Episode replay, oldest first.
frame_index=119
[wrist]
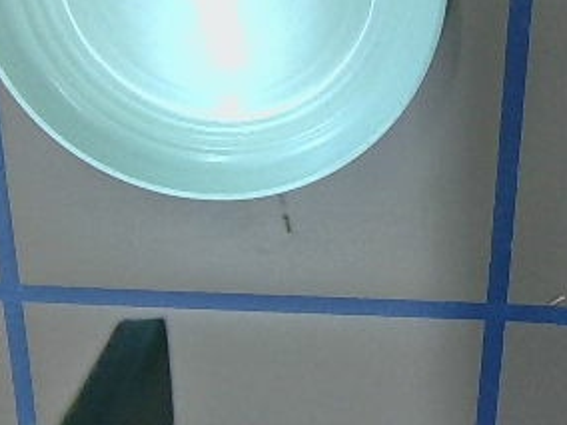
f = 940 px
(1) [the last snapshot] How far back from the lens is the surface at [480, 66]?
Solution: Approx. 0.398 m
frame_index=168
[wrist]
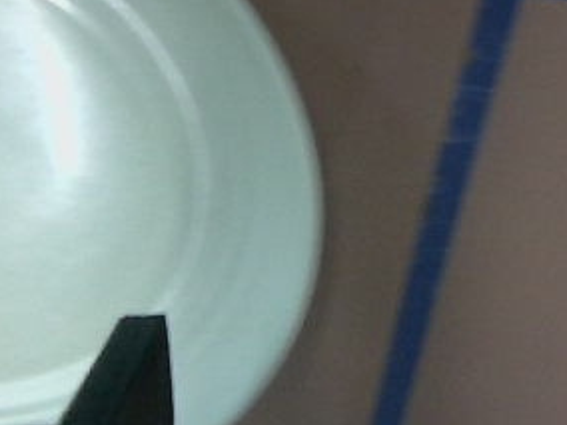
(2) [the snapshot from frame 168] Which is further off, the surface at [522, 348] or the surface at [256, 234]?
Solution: The surface at [522, 348]
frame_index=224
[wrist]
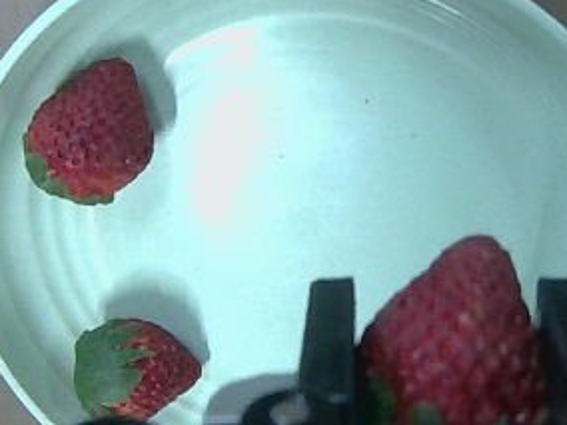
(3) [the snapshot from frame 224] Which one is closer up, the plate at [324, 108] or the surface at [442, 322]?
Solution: The surface at [442, 322]
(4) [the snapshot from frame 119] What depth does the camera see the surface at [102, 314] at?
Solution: Approx. 0.482 m
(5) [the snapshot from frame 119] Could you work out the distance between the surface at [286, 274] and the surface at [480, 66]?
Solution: Approx. 0.139 m
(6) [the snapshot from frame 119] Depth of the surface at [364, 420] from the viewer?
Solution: Approx. 0.493 m
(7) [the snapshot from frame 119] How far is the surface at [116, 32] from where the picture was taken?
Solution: Approx. 0.405 m
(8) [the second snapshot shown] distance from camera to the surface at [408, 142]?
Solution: Approx. 0.232 m
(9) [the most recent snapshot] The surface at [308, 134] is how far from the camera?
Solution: Approx. 0.259 m
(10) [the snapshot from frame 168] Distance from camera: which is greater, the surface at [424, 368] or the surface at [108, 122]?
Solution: The surface at [424, 368]
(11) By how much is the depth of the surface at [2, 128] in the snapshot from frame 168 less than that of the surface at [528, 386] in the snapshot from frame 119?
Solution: 0.246 m
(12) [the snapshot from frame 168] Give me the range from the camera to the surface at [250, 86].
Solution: Approx. 0.207 m
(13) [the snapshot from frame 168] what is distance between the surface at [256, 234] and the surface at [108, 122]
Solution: Approx. 0.043 m
